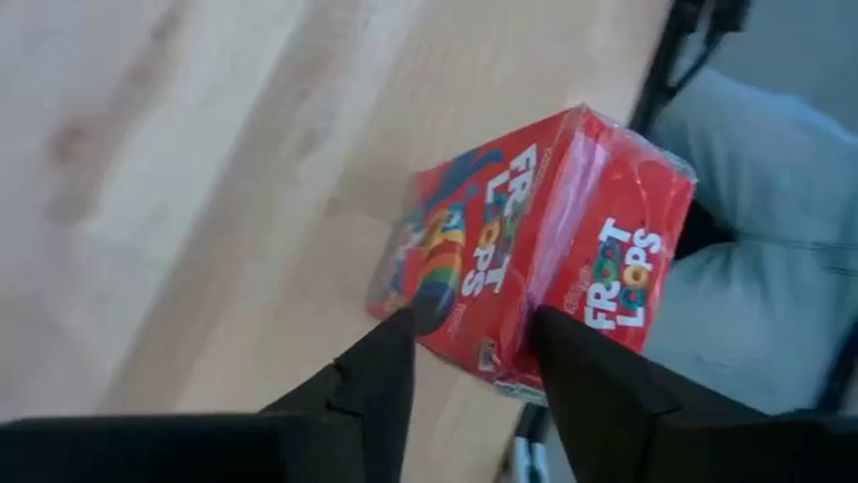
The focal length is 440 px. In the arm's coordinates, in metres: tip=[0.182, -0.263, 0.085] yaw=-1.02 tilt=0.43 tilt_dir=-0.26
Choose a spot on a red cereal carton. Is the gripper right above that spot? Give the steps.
Red cereal carton: at (528, 242)
Going straight down, the gripper lands at: (472, 321)
Offset right in the image ≈ 0.010 m
Offset up in the image ≈ 0.021 m
Image right, in the arm's axes = (cos(yaw), sin(yaw)) = (cos(-1.02), sin(-1.02)) = (0.523, -0.852)
Image up, in the arm's axes = (-sin(yaw), cos(yaw)) = (0.852, 0.523)
Move = offset right × image right + offset up × image up = 0.010 × (0.523, -0.852) + 0.021 × (0.852, 0.523) = (0.023, 0.002) m
New position = tip + move = (0.182, -0.263) + (0.023, 0.002) = (0.205, -0.261) m
Distance to move = √(0.023² + 0.002²) = 0.023 m
Lined up (within 0.02 m)? 0.023 ≥ 0.02, so no
